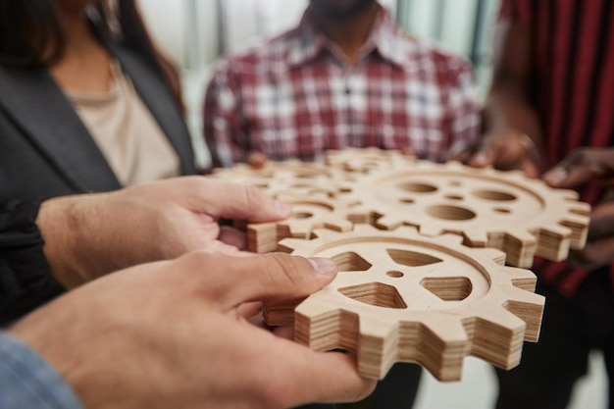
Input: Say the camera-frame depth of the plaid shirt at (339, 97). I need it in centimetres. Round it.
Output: roughly 113 cm
